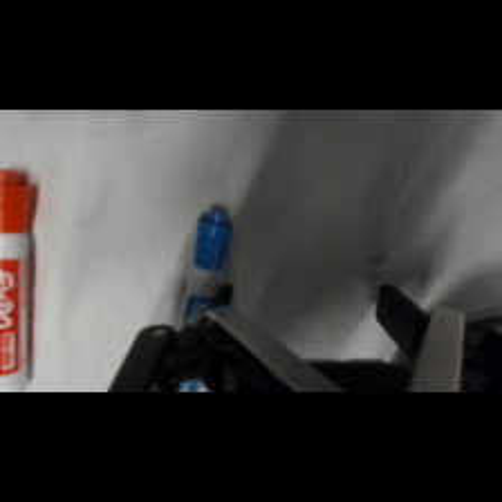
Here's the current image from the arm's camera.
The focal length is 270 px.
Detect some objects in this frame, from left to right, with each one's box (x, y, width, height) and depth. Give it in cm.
red marker: [0, 170, 34, 222], 12.8 cm
blue marker: [179, 208, 54, 184], 14.0 cm

